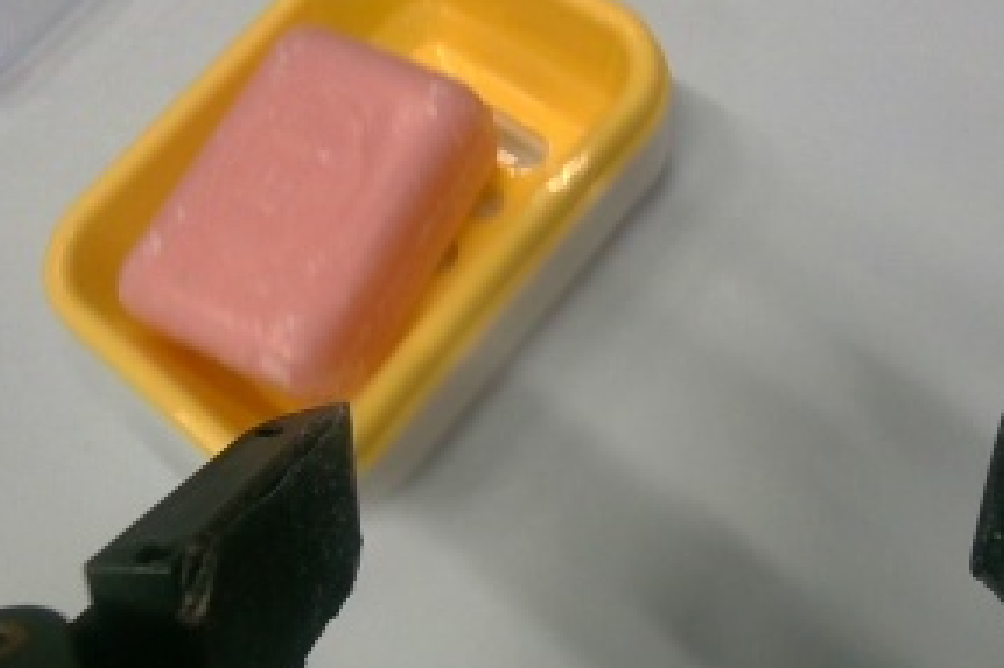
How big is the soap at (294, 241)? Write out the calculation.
True span ≈ 7.5 cm
Endpoints: (225, 364), (397, 60)
Span in the image = √((397 − 225)² + (364 − 60)²) = 349 px
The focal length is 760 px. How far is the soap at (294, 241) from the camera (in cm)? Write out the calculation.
Distance = focal length × true span ÷ span in the image = 760 × 7.5 ÷ 349 = 16.3 cm
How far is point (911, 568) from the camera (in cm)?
16.2
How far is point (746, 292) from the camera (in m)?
0.18
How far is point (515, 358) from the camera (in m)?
0.18
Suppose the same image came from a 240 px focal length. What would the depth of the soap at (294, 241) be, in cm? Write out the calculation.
Distance = focal length × true span ÷ span in the image = 240 × 7.5 ÷ 349 = 5.2 cm
